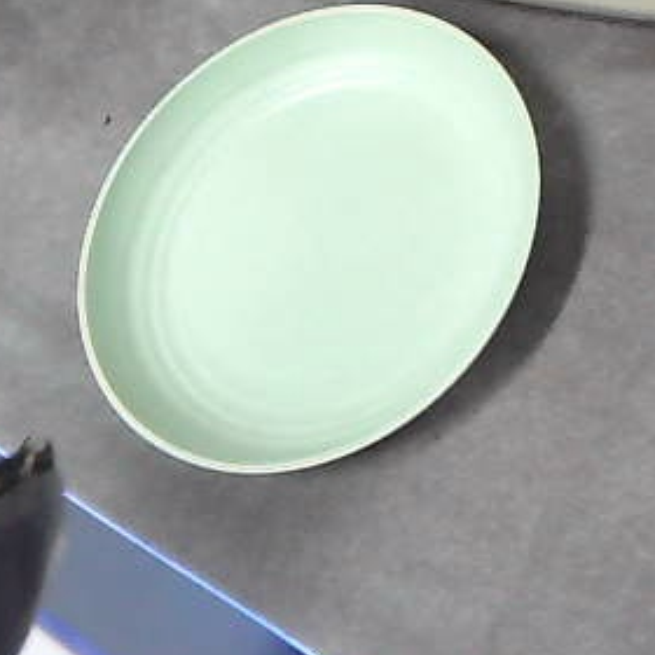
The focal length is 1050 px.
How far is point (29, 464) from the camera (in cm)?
11.9
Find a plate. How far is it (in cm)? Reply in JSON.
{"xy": [312, 237], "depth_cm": 43.0}
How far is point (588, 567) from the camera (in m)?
0.343
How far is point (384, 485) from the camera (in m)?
0.379
